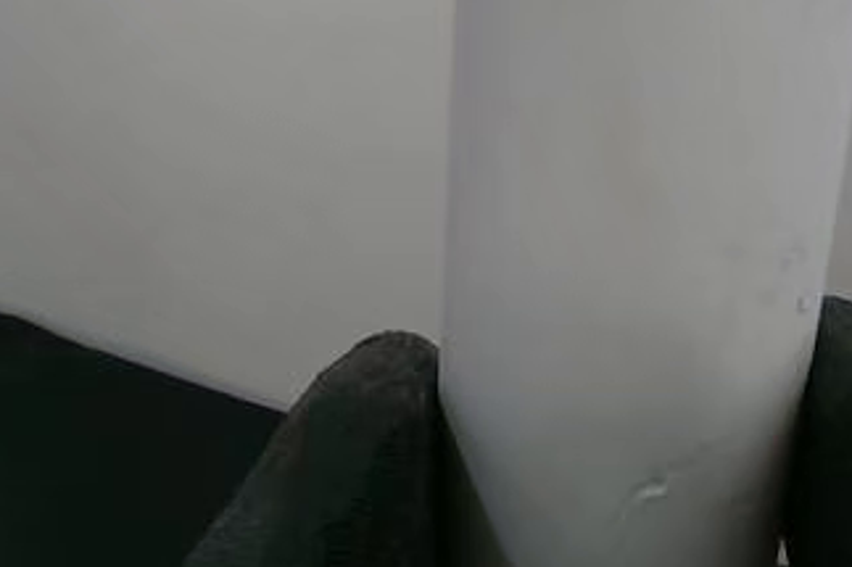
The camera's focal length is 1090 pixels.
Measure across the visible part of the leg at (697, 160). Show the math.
True span ≈ 2.8 cm
Opposite edges: (451, 149), (843, 167)
Span in the image = √((843 − 451)² + (167 − 149)²) = 392 px
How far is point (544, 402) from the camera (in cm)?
7.6
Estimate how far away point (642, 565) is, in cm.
7.8
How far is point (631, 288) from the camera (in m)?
0.072
